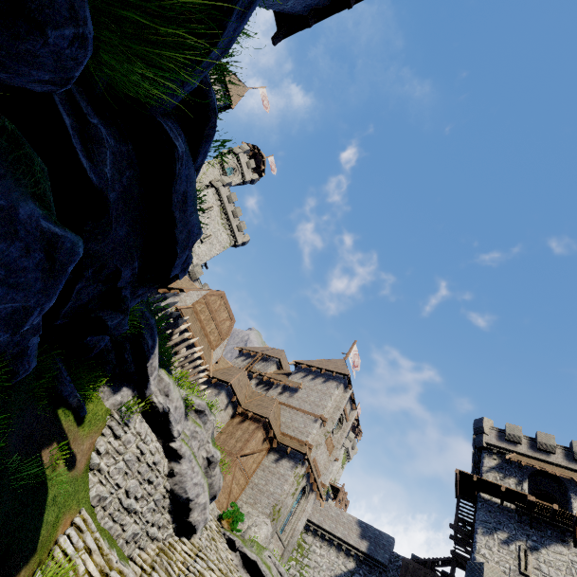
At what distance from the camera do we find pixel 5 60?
1950mm

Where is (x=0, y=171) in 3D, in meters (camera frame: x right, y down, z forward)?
(-1.40, -0.57, 1.49)

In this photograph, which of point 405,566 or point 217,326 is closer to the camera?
point 217,326

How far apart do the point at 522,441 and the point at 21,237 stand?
40098 mm

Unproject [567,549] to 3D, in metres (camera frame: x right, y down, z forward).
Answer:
(21.09, 19.62, 22.81)

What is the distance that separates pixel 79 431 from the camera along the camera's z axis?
868cm

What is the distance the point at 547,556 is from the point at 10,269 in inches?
1416

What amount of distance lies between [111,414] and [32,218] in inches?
403

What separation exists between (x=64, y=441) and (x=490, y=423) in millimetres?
37784

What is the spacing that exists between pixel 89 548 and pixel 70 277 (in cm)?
777

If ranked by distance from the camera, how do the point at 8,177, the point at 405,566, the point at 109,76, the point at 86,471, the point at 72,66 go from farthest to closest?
1. the point at 405,566
2. the point at 86,471
3. the point at 109,76
4. the point at 72,66
5. the point at 8,177

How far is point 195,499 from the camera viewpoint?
12.8 meters

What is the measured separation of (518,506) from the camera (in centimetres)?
2539

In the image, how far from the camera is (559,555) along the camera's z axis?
2264 cm

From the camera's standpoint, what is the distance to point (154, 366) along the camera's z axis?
10.5 m

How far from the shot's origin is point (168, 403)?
37.8ft

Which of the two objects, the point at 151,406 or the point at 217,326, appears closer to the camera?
the point at 151,406

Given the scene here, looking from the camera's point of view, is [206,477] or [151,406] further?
[206,477]

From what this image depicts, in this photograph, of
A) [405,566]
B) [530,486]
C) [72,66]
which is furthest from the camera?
[405,566]

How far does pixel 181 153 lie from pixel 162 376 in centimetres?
957

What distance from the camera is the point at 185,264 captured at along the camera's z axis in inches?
227

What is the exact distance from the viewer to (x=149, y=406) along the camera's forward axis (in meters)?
11.2

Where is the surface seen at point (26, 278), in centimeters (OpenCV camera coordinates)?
(-153, -6, 180)
